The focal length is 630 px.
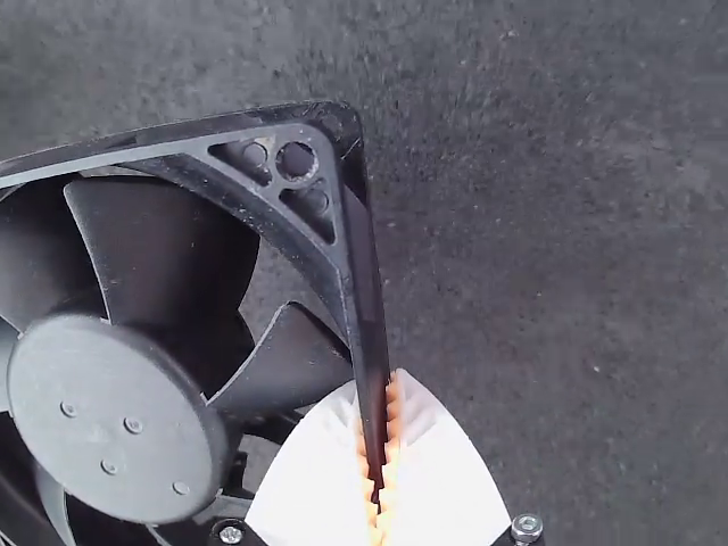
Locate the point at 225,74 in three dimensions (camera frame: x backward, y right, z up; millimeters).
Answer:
(-173, -44, 63)

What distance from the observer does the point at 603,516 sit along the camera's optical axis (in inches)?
7.81

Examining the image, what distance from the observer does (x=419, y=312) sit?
0.612 ft

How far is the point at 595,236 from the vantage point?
17.1 centimetres

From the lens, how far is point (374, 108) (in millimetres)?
170

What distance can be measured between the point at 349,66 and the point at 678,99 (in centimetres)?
9.7

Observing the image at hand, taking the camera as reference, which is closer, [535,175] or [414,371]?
[535,175]

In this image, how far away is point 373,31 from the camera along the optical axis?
0.16 m

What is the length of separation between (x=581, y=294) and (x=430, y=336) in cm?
4.8

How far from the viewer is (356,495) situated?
0.359ft

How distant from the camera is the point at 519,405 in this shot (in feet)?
0.63

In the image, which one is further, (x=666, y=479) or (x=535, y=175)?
(x=666, y=479)

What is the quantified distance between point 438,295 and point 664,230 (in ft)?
0.24

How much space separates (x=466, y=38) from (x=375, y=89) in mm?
30

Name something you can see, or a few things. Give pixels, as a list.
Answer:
- fan (172,354)

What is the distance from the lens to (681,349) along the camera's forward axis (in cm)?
17.7

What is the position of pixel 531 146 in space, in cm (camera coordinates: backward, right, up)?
(-16.6, 4.4, 3.9)
